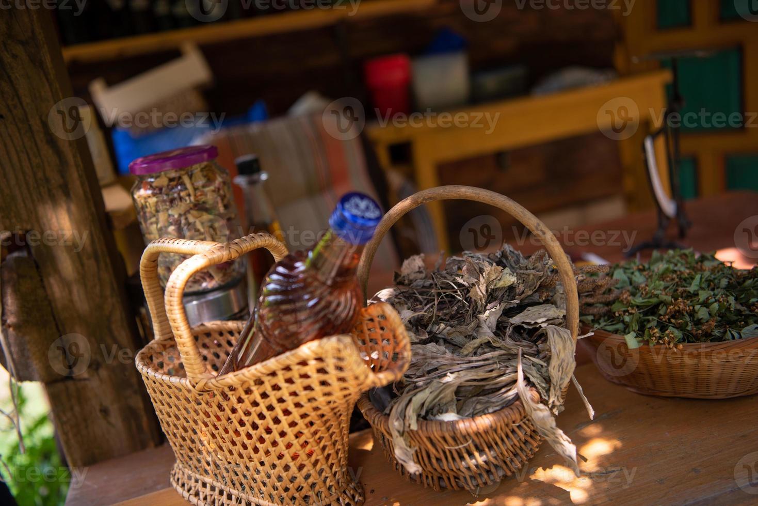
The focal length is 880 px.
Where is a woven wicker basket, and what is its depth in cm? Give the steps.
Position in the image: (481, 434)
Endpoints: (462, 486), (483, 190)
Apparent span = √((483 − 462)² + (486 − 190)²) = 297 px
True span ≈ 23.2 cm
Depth = focal length × true span / apparent span = 880 × 23.2 / 297 = 68.7 cm
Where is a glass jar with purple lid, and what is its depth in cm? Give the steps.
Position in the image: (187, 208)
Endpoints: (164, 152), (218, 287)
Apparent span = √((218 − 164)² + (287 − 152)²) = 145 px
True span ≈ 13.4 cm
Depth = focal length × true span / apparent span = 880 × 13.4 / 145 = 81.3 cm
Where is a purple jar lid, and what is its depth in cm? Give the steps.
Position in the image: (173, 159)
Endpoints: (129, 168), (218, 150)
Apparent span = √((218 − 129)² + (168 − 150)²) = 91 px
True span ≈ 8.2 cm
Depth = focal length × true span / apparent span = 880 × 8.2 / 91 = 79.3 cm
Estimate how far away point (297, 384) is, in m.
0.631
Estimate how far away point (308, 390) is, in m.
0.637
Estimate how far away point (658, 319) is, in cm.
75.9
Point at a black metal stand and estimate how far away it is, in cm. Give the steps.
Position in the image: (673, 174)
Endpoints: (662, 248), (678, 57)
Apparent span = √((678 − 662)² + (248 − 57)²) = 192 px
True span ≈ 24.4 cm
Depth = focal length × true span / apparent span = 880 × 24.4 / 192 = 111.8 cm
